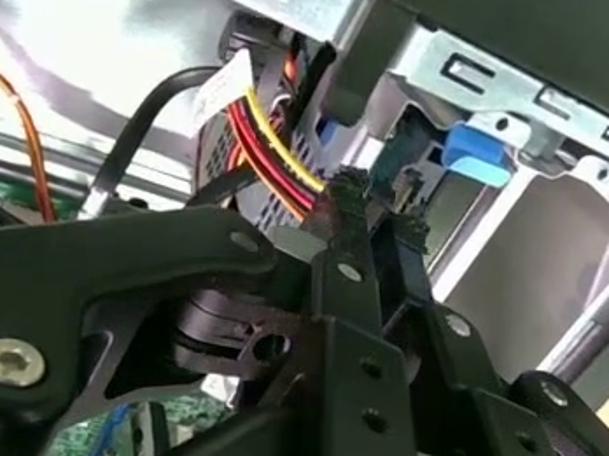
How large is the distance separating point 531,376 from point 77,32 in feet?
0.78

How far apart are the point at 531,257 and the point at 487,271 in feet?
0.08

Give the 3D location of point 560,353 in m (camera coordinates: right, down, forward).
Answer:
(0.076, 0.037, 0.203)

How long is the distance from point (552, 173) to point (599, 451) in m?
0.09

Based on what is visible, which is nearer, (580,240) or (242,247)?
(242,247)

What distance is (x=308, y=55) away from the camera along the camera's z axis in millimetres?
219

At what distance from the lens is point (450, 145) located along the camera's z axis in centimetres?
16.7

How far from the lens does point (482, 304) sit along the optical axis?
10.57 inches

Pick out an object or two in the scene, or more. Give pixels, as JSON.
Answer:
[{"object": "disk wire", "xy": [287, 161]}]

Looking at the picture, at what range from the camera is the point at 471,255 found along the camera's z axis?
0.628 feet

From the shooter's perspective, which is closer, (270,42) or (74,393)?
(74,393)

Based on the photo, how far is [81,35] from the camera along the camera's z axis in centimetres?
28.8

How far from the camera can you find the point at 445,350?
11.4cm

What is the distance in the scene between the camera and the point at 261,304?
4.35 inches

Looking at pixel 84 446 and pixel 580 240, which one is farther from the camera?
pixel 84 446

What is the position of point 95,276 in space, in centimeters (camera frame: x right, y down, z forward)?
(-2.6, 0.6, 8.7)

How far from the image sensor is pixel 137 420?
1.151 ft
